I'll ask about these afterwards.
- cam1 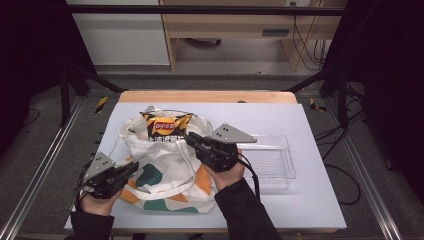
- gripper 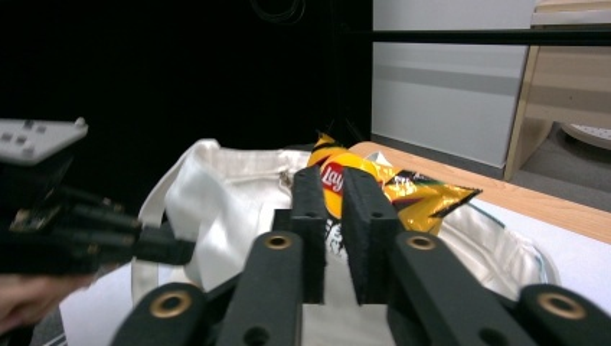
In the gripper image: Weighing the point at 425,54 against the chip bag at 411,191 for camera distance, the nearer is the chip bag at 411,191.
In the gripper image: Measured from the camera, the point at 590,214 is 417 millimeters away.
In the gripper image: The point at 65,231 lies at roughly 210 millimeters from the camera.
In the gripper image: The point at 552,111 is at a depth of 1204 millimeters.
